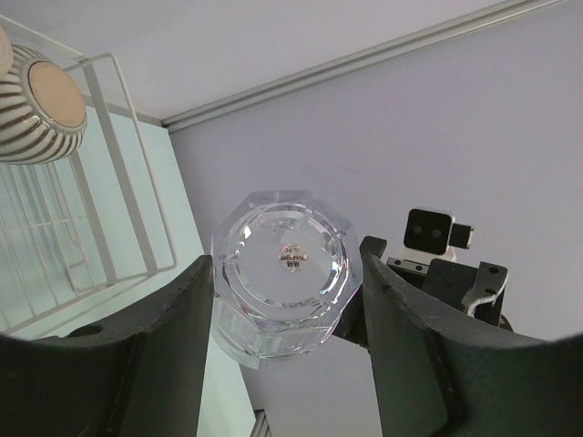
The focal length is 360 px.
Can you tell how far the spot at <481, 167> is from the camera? ~73.8 centimetres
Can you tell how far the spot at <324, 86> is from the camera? ~77.5 centimetres
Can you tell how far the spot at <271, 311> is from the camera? ~13.9 centimetres
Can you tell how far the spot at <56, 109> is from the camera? ~31.0 centimetres
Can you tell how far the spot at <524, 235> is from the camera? ~73.7 centimetres
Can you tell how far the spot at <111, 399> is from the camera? ~6.4 centimetres
